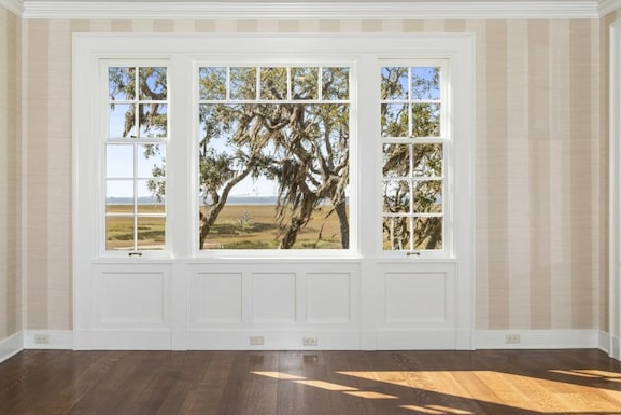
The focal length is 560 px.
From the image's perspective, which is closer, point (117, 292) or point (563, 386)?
point (563, 386)

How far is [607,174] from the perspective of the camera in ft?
15.2

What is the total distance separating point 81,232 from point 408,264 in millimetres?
2782

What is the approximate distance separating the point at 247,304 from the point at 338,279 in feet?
2.64

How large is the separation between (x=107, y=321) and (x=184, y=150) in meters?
1.59

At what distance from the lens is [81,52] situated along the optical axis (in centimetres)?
466

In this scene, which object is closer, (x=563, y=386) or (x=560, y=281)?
(x=563, y=386)

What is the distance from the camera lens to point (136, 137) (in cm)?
482

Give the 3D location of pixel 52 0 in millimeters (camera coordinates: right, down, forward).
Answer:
(-2135, -1708, 4565)

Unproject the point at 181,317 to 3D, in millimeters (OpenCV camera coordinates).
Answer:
(-1091, 926, 4713)

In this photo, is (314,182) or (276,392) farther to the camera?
(314,182)

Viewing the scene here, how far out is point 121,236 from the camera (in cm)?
485

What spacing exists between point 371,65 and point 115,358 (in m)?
3.20

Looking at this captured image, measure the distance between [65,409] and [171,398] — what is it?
2.08ft

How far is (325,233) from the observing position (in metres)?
4.94

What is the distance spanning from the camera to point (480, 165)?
15.5 feet

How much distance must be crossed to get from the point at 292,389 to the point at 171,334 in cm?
141

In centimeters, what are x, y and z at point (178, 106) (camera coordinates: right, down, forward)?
(-113, -86, 472)

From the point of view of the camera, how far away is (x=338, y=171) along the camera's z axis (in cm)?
494

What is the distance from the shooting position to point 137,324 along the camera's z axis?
4.73 m

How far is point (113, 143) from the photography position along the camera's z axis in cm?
479
